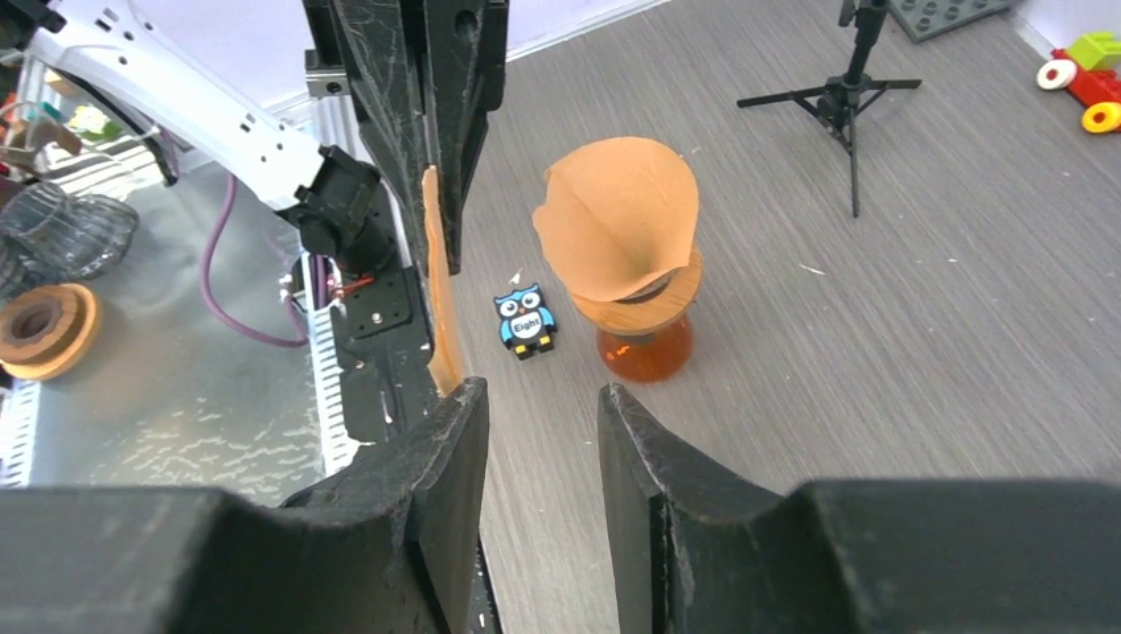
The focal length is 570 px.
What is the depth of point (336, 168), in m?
0.524
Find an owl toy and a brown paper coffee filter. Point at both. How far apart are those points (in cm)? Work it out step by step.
Owl toy: pixel (526, 329), depth ≈ 55.7 cm
Brown paper coffee filter: pixel (616, 214), depth ≈ 40.3 cm
Offset in the image plane ≈ 10.8 cm
Depth offset = 55.7 - 40.3 = 15.4 cm
Distance = √(offset in the image plane² + depth offset²) = √(10.8² + 15.4²) = 18.8 cm
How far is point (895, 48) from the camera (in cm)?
63.8
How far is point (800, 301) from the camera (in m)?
0.536
